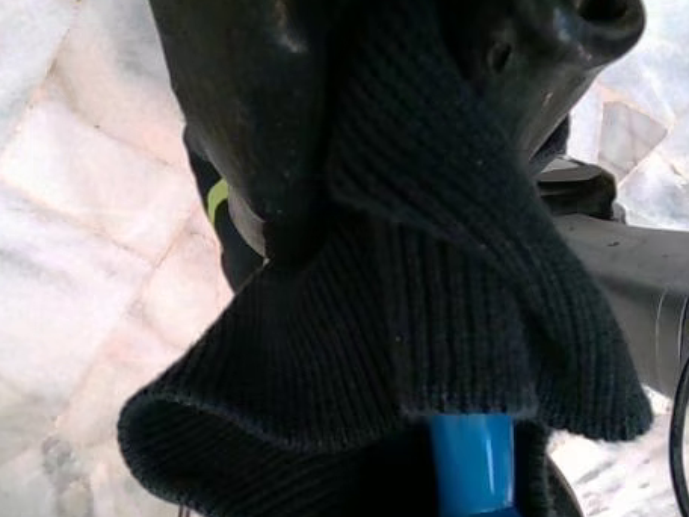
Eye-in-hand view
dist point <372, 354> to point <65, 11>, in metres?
0.823 metres.
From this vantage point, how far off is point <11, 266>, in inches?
34.0 inches.
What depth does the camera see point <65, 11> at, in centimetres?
74.5 centimetres.
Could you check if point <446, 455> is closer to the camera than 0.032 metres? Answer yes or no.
No.
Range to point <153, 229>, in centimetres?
86.8 centimetres.
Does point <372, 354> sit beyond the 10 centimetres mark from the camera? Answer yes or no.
No.
